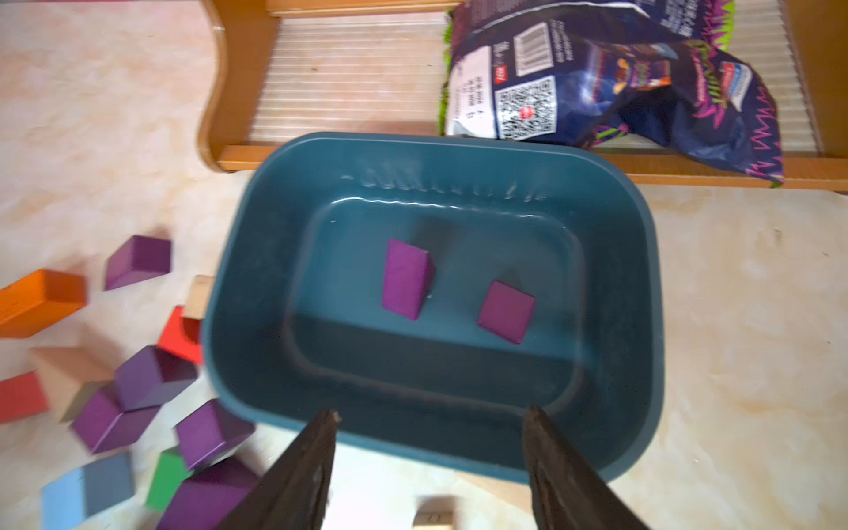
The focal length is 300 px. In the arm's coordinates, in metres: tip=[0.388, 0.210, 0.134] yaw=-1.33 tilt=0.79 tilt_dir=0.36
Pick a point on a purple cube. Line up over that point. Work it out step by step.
Purple cube: at (505, 311)
Where the gripper would land: (447, 390)
Offset right in the image ≈ 0.039 m
Offset up in the image ≈ 0.046 m
Image right, in the arm's axes = (cos(yaw), sin(yaw)) = (cos(-1.33), sin(-1.33)) = (0.238, -0.971)
Image up, in the arm's axes = (-sin(yaw), cos(yaw)) = (0.971, 0.238)
Move = offset right * image right + offset up * image up = 0.039 * (0.238, -0.971) + 0.046 * (0.971, 0.238) = (0.054, -0.027) m
New position = tip + move = (0.388, 0.210) + (0.054, -0.027) = (0.442, 0.183) m
Length of the move = sqrt(0.054^2 + (-0.027)^2) = 0.060 m
Lined up to begin with (within 0.02 m)? 0.060 >= 0.02, so no
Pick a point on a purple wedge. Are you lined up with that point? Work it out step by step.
Purple wedge: at (406, 280)
Where the gripper would land: (447, 390)
Offset right in the image ≈ -0.025 m
Offset up in the image ≈ 0.066 m
Image right, in the arm's axes = (cos(yaw), sin(yaw)) = (cos(-1.33), sin(-1.33)) = (0.238, -0.971)
Image up, in the arm's axes = (-sin(yaw), cos(yaw)) = (0.971, 0.238)
Move = offset right * image right + offset up * image up = -0.025 * (0.238, -0.971) + 0.066 * (0.971, 0.238) = (0.058, 0.040) m
New position = tip + move = (0.388, 0.210) + (0.058, 0.040) = (0.446, 0.250) m
Length of the move = sqrt(0.058^2 + 0.040^2) = 0.070 m
Lined up (within 0.02 m)? 0.070 >= 0.02, so no
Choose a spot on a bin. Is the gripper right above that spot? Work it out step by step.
Bin: at (256, 274)
Where the gripper would land: (447, 390)
Offset right in the image ≈ -0.128 m
Offset up in the image ≈ 0.069 m
Image right, in the arm's axes = (cos(yaw), sin(yaw)) = (cos(-1.33), sin(-1.33)) = (0.238, -0.971)
Image up, in the arm's axes = (-sin(yaw), cos(yaw)) = (0.971, 0.238)
Move = offset right * image right + offset up * image up = -0.128 * (0.238, -0.971) + 0.069 * (0.971, 0.238) = (0.037, 0.141) m
New position = tip + move = (0.388, 0.210) + (0.037, 0.141) = (0.425, 0.351) m
Length of the move = sqrt(0.037^2 + 0.141^2) = 0.146 m
Lined up (within 0.02 m)? 0.146 >= 0.02, so no
